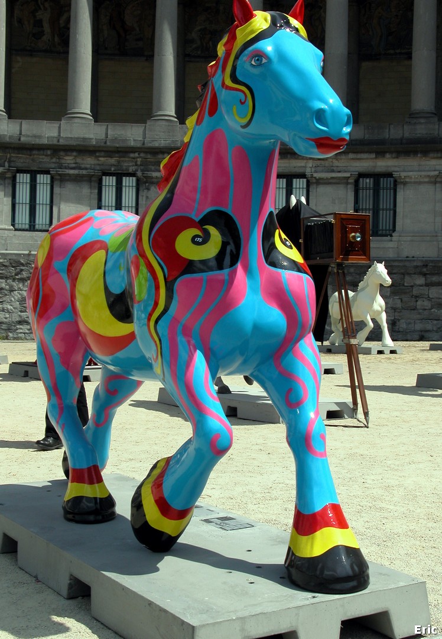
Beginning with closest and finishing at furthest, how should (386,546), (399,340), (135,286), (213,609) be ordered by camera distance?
(213,609) → (135,286) → (386,546) → (399,340)

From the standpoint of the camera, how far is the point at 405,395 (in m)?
13.6

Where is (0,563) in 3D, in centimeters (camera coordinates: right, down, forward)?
(-123, 136, 466)

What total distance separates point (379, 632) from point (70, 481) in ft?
6.49

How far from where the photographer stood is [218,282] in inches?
142

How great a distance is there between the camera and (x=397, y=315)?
2925 cm

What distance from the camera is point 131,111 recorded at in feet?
137

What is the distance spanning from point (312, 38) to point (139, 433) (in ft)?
116

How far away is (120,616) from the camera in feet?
11.7

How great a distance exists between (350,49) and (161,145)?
12.2 m

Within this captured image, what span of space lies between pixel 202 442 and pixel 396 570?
116 centimetres

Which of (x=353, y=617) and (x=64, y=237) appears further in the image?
(x=64, y=237)

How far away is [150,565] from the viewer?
3850 millimetres

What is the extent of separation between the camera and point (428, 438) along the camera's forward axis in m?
9.20

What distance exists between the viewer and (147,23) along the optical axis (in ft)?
135

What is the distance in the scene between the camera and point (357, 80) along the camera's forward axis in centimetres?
3953

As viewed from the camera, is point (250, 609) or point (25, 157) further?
point (25, 157)

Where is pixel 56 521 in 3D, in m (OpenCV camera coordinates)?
(-0.92, 1.13, 4.70)

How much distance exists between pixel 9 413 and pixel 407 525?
685 centimetres

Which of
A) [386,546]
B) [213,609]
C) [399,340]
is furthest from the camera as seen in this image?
[399,340]

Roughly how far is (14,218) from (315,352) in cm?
2997

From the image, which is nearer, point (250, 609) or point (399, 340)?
point (250, 609)

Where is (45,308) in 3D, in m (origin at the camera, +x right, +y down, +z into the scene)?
(-1.03, -0.06, 4.91)
